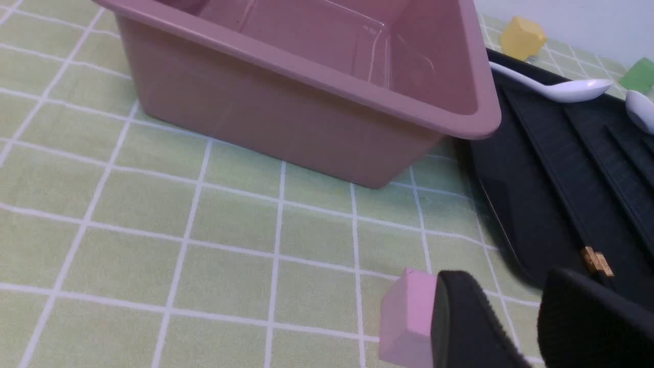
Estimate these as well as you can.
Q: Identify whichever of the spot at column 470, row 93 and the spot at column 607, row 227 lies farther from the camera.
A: The spot at column 607, row 227
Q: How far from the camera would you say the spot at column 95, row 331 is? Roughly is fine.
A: 0.19 m
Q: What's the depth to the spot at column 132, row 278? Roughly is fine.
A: 0.22 m
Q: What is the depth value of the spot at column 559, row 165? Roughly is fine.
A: 0.41 m
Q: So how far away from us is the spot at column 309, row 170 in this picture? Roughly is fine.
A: 0.30 m
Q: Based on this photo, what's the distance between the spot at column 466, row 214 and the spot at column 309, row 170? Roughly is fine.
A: 0.12 m
